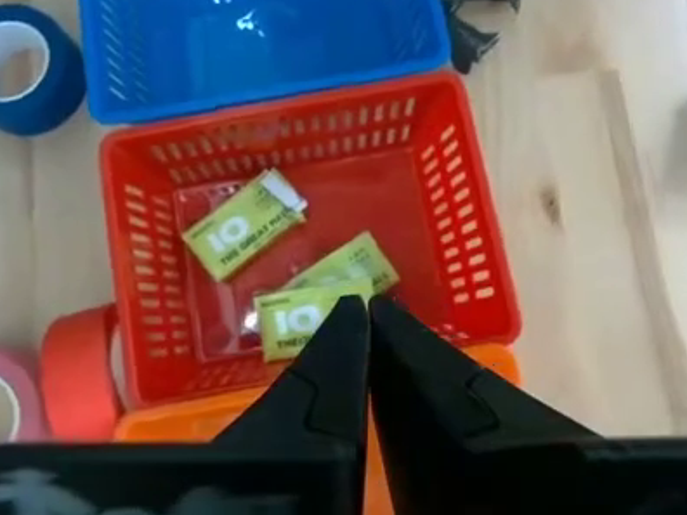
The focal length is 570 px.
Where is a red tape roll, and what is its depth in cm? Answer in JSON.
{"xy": [85, 410], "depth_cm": 21.9}
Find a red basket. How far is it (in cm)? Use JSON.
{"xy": [370, 146], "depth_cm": 27.7}
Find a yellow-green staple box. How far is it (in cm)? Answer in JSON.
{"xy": [259, 214], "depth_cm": 26.5}
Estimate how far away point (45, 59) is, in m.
0.274
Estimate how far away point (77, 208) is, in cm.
28.6
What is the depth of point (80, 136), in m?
0.293
